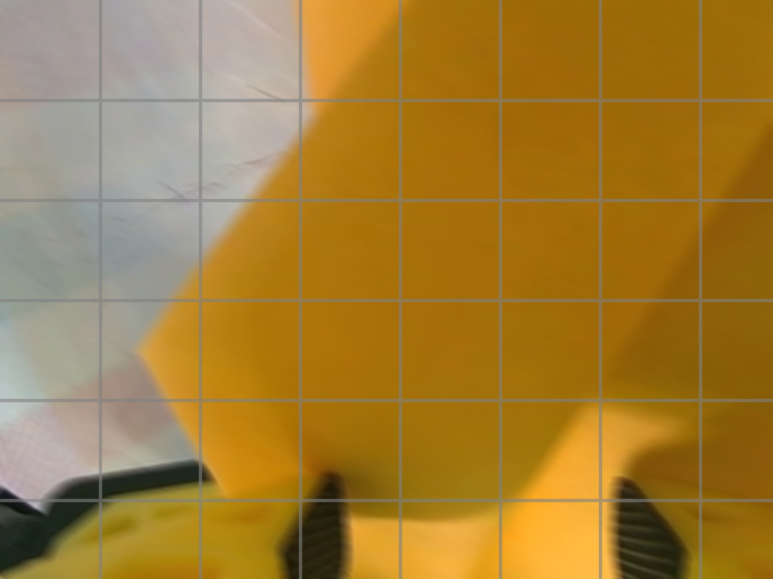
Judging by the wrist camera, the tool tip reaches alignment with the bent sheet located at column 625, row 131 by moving up.
